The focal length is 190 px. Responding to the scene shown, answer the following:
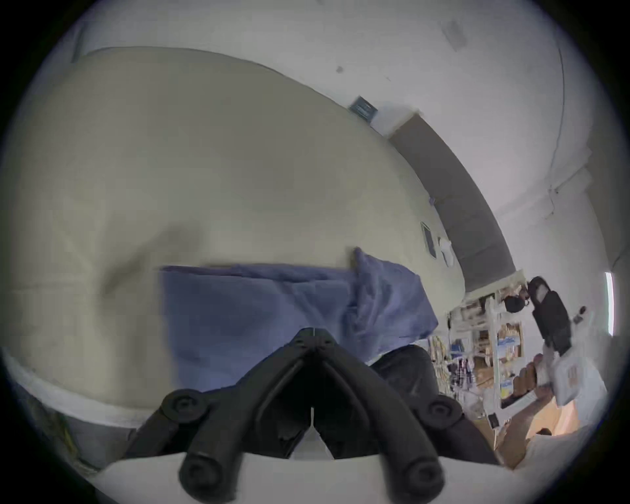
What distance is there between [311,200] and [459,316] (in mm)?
2814

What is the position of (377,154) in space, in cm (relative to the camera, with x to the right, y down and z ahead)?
(27.3, -43.6, 71.9)

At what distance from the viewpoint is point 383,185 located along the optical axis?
57.0cm

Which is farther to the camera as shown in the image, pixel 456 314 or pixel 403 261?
pixel 456 314

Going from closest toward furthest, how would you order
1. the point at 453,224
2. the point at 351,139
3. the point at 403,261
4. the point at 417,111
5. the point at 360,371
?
the point at 360,371, the point at 403,261, the point at 351,139, the point at 453,224, the point at 417,111

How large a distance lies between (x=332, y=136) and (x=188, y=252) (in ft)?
1.755

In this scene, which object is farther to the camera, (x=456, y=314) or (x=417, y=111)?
(x=456, y=314)

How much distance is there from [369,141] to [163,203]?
0.863m

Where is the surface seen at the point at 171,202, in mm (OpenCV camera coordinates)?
(-164, -57, 167)

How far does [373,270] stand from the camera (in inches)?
12.14

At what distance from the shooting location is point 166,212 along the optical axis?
15.9 centimetres

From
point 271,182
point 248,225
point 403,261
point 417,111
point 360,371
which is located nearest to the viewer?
point 360,371

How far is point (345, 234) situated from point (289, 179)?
0.138 meters

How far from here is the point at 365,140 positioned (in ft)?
2.381

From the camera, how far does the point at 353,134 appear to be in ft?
2.150

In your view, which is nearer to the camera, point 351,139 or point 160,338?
point 160,338

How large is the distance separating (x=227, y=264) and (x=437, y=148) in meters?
1.215

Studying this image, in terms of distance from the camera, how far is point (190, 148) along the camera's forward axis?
203mm

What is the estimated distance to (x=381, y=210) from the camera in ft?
1.555

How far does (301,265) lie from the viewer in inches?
9.40

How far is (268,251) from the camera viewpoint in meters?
0.222

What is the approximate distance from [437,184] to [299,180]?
90.7cm

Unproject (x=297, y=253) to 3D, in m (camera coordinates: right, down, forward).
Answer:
(-0.025, 0.001, 0.248)
